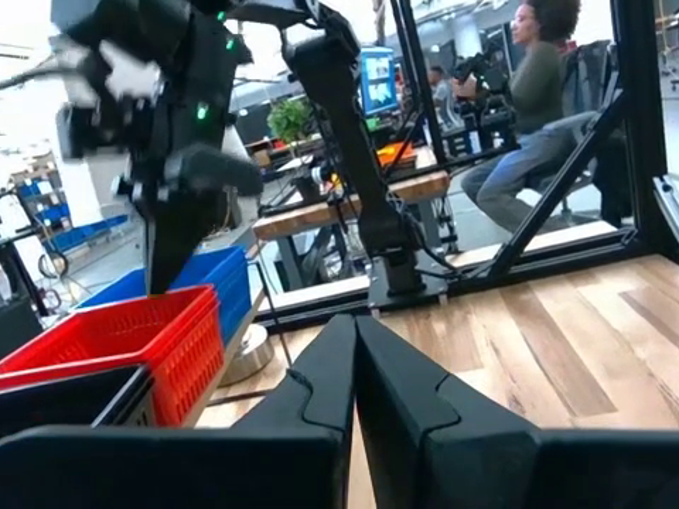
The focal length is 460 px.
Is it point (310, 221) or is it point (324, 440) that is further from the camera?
point (310, 221)

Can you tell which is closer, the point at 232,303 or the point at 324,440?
the point at 324,440

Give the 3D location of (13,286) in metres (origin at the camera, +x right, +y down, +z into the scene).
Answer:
(-2.753, 0.269, 3.713)

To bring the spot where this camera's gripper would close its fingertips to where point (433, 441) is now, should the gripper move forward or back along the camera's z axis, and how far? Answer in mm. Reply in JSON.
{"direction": "back", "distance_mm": 53}

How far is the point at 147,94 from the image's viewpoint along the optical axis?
0.310m

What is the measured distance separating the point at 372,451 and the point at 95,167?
51.5 centimetres

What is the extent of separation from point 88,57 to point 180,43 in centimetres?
6.0

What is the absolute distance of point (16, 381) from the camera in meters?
0.303

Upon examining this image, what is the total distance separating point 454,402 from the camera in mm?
65

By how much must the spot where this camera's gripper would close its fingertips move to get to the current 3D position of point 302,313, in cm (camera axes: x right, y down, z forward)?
(-7.2, 8.3, 69.5)

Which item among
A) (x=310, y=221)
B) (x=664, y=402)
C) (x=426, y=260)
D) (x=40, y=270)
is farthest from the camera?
(x=40, y=270)

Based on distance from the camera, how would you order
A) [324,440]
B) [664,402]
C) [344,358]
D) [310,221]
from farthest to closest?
[310,221], [664,402], [344,358], [324,440]

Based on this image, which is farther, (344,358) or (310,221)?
(310,221)

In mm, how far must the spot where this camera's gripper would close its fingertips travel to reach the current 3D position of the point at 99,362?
241

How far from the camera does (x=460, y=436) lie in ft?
0.181

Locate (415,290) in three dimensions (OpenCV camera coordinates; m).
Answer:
(0.120, 0.058, 0.743)

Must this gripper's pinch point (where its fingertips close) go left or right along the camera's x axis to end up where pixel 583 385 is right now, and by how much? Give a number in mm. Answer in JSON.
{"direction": "right", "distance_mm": 240}

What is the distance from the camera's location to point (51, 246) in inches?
162.12

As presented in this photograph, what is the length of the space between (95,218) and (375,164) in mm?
366

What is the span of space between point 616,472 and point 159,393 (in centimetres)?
29.7

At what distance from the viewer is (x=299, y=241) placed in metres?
2.162

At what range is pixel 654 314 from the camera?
21.45 inches

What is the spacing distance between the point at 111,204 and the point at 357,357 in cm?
50.7

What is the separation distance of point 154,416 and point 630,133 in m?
0.674

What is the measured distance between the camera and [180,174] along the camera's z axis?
30.3 centimetres

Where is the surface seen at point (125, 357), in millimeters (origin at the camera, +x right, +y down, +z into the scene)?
(-135, 65, 281)

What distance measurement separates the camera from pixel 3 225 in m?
3.941
